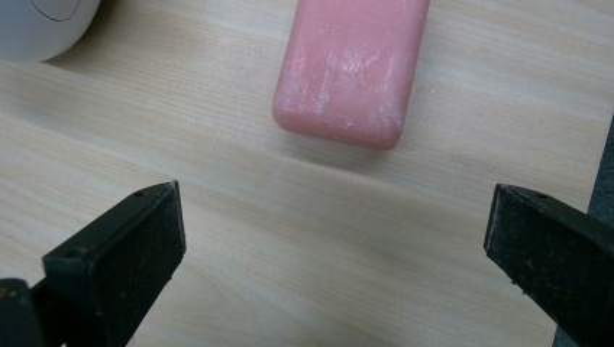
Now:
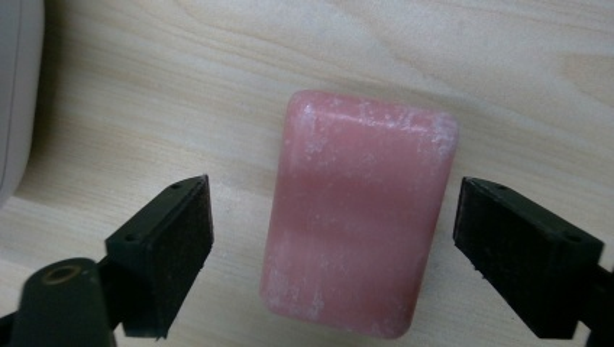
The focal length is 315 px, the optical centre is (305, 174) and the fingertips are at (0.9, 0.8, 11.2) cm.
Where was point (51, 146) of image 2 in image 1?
[106, 28]
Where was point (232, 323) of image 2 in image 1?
[238, 179]
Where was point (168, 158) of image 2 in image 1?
[204, 35]
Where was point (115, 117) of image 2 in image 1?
[166, 6]
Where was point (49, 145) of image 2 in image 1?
[105, 27]
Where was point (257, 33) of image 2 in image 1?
out of view
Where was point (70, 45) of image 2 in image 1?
out of view
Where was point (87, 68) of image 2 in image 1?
out of view
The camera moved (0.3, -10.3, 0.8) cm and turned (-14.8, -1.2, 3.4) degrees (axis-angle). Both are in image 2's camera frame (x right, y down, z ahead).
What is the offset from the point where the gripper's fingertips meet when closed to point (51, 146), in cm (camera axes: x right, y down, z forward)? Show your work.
In image 1: (106, 28)
Lens distortion: small
Without the rotation = (106, 28) rotated by (14.8, 1.2, -3.4) degrees = (70, -69)
Parallax in y = -69 − 146 = -215 px
Pixels from centre = -69 − 174 = -243 px
Depth = (focal length × move down − pixels from centre × move ahead) ÷ parallax = (315 × (-10.3) − (-243) × 0.8) ÷ (-215) = (-3244.5 − (-194.4)) ÷ (-215) = -3050.1 ÷ (-215) = 14.2 cm
Right of the camera ≈ -11.6 cm
Down from the camera ≈ -1.3 cm
From the fingertips = (right, down, depth) − fingertips = (-11.6, -1.3, 14.2) − (0.9, 0.8, 11.2) = (-12.5, -2.1, 3.0) cm
Between the fingers? no
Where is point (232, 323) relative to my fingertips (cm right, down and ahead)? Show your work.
In image 1: (238, 179)
Lens distortion: small
Without the rotation = (238, 179) rotated by (14.8, 1.2, -3.4) degrees = (241, 100)
Parallax in y = 100 − 323 = -223 px
Pixels from centre = 100 − 174 = -74 px
Depth = (focal length × move down − pixels from centre × move ahead) ÷ parallax = (315 × (-10.3) − (-74) × 0.8) ÷ (-223) = (-3244.5 − (-59.2)) ÷ (-223) = -3185.3 ÷ (-223) = 14.3 cm
Right of the camera = (x − centre x) × depth ÷ focal length = (232 − 305) × 14.3 ÷ 315 = -3.3 cm
Down from the camera = (y − centre y) × depth ÷ focal length = (323 − 174) × 14.3 ÷ 315 = 6.8 cm
From the fingertips = (right, down, depth) − fingertips = (-3.3, 6.8, 14.3) − (0.9, 0.8, 11.2) = (-4.2, 6.0, 3.1) cm
Between the fingers? no
